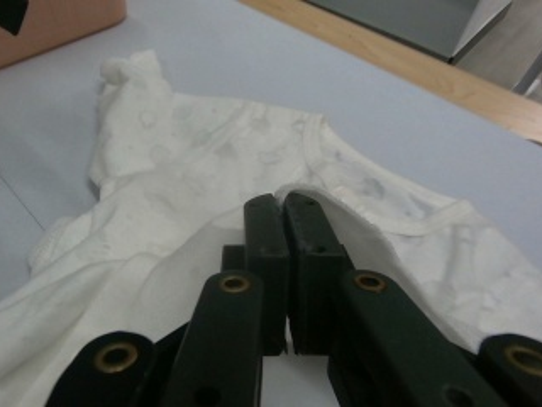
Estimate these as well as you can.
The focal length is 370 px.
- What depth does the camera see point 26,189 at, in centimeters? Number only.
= 21.7
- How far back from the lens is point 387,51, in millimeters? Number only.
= 403
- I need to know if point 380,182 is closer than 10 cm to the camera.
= nope
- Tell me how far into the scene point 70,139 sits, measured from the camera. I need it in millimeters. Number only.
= 247
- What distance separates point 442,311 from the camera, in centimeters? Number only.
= 19.5
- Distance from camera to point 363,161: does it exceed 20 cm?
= yep
